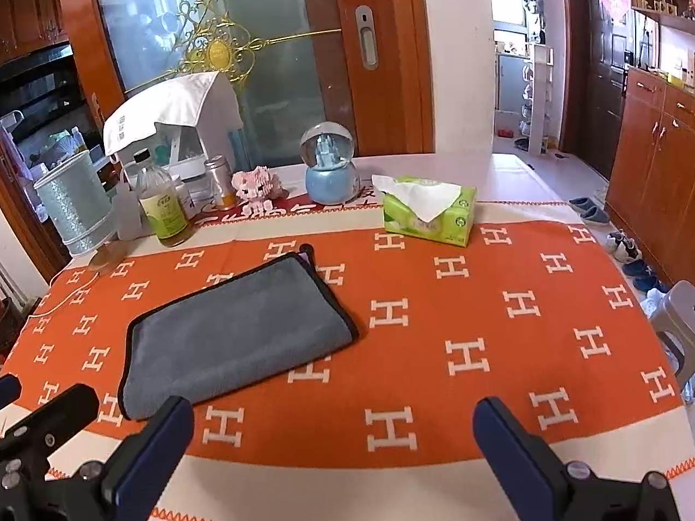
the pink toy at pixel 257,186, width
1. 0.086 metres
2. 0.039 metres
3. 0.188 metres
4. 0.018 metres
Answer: 1
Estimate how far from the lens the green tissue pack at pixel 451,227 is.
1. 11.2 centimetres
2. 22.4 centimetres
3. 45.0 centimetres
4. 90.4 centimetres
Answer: 3
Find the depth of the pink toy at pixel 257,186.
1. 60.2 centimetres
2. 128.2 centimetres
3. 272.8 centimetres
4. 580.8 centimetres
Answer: 1
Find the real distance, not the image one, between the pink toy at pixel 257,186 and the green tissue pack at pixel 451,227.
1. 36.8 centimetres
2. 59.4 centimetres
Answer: 1
